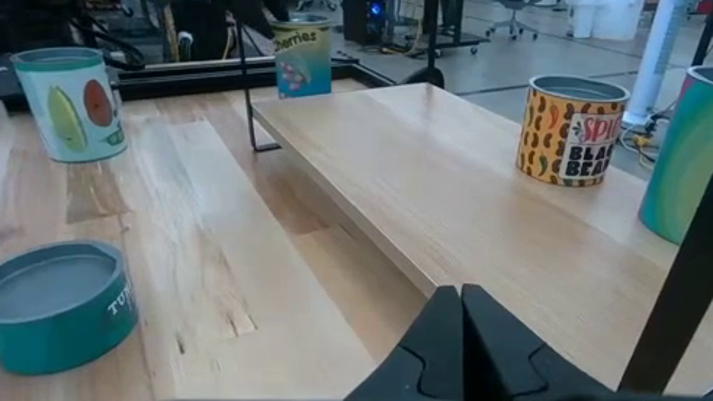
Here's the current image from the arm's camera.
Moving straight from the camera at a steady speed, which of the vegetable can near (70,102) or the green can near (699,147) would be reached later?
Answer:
the vegetable can
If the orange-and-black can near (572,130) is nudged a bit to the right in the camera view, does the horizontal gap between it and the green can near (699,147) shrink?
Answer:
yes
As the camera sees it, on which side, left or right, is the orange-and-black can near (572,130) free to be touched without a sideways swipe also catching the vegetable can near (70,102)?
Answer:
right
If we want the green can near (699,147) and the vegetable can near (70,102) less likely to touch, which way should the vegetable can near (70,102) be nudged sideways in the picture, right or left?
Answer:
left
